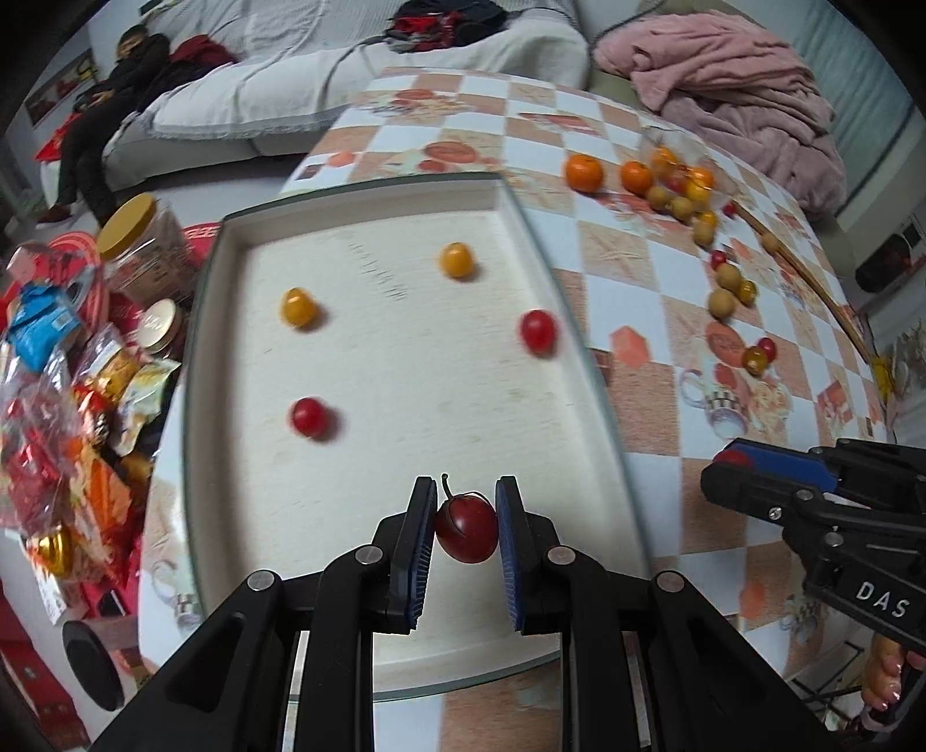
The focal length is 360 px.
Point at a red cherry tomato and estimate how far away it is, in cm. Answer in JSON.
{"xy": [538, 327], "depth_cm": 19.0}
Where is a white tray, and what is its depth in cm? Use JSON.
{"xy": [422, 367], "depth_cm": 19.2}
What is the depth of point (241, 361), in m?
0.183
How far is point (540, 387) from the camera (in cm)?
19.7
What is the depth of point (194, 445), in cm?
13.9
